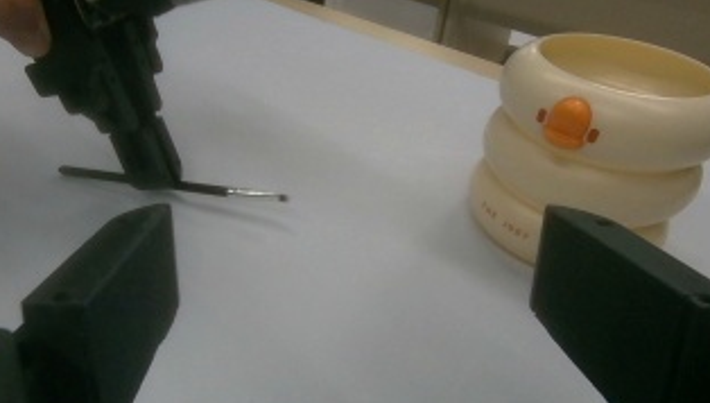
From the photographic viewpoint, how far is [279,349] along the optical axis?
21.4 centimetres

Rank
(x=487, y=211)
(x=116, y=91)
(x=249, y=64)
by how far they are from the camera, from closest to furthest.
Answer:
(x=116, y=91), (x=487, y=211), (x=249, y=64)

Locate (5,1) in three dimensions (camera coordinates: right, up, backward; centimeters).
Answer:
(-14.2, 8.2, -18.6)

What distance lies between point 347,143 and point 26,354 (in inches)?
11.86

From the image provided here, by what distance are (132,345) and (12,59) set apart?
1.449 ft

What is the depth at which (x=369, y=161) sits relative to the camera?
339 mm

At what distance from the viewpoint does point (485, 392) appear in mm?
211

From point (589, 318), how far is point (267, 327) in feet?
0.53

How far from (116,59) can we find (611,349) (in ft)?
0.81

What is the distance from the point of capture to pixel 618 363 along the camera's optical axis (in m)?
0.08

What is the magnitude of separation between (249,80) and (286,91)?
37 mm

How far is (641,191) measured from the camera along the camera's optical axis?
0.755ft

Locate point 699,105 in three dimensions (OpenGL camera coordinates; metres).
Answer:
(0.141, 0.040, -0.215)

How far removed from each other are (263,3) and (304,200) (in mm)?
376

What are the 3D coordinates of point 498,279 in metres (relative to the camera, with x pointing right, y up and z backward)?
(0.074, -0.041, -0.264)

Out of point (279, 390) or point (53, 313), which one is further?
point (279, 390)

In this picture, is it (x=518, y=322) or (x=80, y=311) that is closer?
(x=80, y=311)

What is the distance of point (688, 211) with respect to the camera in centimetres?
33.8

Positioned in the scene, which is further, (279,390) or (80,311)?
(279,390)

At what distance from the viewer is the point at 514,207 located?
260 mm

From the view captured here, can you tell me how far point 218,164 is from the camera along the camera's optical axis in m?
0.32

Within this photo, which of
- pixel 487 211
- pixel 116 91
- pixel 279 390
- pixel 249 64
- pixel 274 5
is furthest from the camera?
pixel 274 5

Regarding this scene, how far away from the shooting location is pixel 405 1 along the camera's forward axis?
172.8 centimetres
